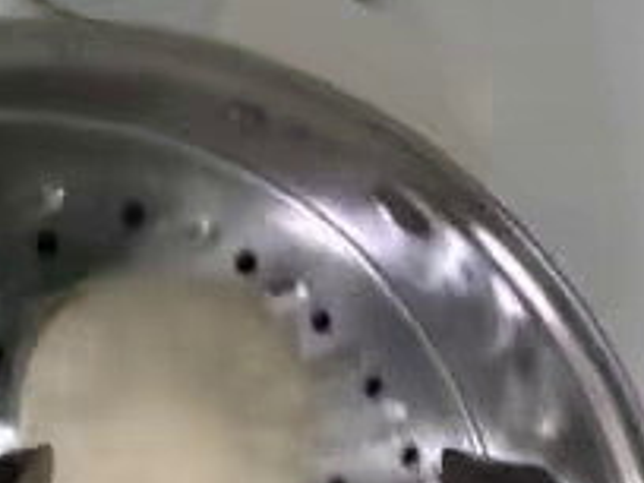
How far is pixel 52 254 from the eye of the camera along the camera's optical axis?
0.267 meters

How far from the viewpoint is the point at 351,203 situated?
26.8cm

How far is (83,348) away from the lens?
0.245 meters

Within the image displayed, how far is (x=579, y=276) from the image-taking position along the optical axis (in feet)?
1.672

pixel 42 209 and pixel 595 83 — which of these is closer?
pixel 42 209

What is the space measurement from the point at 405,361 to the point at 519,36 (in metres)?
0.272

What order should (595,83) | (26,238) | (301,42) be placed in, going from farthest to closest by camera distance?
(595,83)
(301,42)
(26,238)

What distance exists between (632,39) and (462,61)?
0.321ft

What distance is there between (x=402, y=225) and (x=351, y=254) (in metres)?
0.019

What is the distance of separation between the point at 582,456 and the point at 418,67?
25.3 centimetres

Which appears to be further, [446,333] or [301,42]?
[301,42]

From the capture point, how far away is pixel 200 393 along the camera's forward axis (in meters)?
0.248

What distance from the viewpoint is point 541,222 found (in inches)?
19.80

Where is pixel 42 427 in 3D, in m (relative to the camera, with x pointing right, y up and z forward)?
(-0.067, -0.044, 0.240)

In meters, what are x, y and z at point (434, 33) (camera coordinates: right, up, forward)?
(0.050, 0.096, 0.485)

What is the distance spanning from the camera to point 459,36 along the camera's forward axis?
491 mm

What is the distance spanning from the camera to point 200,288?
0.866ft

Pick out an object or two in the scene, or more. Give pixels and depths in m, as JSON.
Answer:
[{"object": "cream-white round baozi", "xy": [165, 418], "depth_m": 0.243}]
